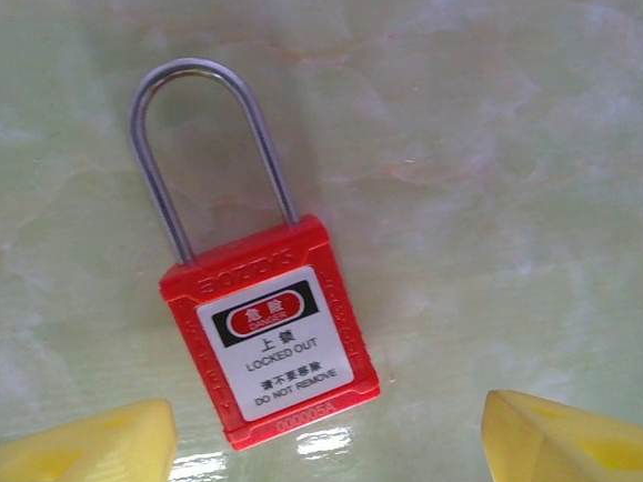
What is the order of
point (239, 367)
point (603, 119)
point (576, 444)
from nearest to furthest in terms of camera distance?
point (576, 444) → point (239, 367) → point (603, 119)

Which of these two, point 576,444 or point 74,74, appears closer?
point 576,444

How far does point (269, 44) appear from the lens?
0.347 ft

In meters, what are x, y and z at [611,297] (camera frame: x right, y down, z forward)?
(0.089, 0.017, 0.131)

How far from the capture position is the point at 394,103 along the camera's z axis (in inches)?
4.43

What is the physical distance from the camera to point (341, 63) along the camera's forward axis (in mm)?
109

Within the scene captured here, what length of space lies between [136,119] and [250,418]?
2.94 inches

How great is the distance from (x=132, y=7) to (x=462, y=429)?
0.146 metres

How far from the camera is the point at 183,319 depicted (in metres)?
0.094

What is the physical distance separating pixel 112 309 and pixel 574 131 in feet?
0.441

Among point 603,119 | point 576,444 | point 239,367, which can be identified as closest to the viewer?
point 576,444

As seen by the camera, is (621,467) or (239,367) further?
(239,367)

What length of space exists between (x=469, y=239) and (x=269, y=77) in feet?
0.227

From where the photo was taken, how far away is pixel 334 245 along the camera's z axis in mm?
117

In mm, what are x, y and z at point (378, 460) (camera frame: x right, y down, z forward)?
(17, 67, 130)

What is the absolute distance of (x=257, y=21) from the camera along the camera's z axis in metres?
0.105

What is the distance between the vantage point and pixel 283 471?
0.126 metres

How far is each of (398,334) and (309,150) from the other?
0.188 feet

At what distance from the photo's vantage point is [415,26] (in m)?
0.110

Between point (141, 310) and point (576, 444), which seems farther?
point (141, 310)

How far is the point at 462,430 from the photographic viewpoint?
0.132 metres

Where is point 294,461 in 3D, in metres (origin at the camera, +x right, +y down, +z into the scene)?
(-0.008, 0.065, 0.126)

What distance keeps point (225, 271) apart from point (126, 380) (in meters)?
0.049
